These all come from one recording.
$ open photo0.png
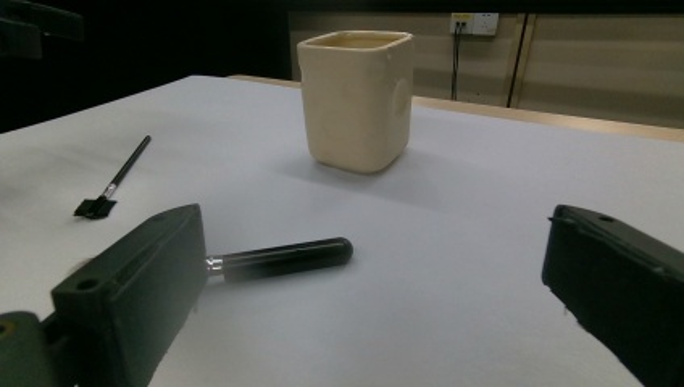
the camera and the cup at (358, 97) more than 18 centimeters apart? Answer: Yes
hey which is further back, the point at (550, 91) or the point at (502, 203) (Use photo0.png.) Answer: The point at (550, 91)
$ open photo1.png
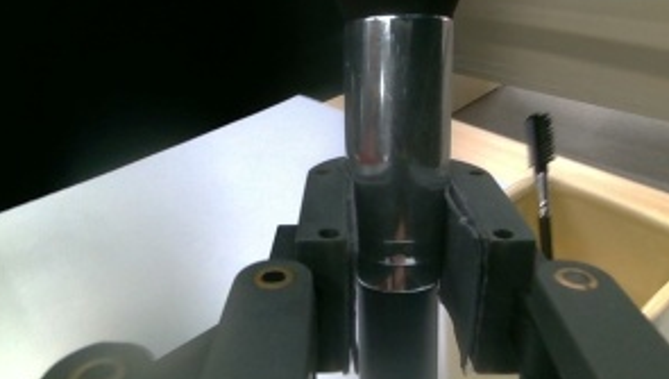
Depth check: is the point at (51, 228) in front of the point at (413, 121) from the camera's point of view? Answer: No
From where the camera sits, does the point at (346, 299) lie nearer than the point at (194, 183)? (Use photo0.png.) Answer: Yes
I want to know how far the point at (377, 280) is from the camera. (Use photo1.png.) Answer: About 8.9 centimeters
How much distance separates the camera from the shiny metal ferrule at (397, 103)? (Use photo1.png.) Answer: About 7.4 centimeters
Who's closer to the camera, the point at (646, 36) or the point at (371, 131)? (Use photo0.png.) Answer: The point at (371, 131)
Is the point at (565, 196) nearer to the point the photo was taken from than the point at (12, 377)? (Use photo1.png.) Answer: Yes
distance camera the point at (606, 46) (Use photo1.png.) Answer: About 131.7 centimeters
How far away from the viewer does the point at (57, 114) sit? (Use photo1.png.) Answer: About 81.5 centimeters
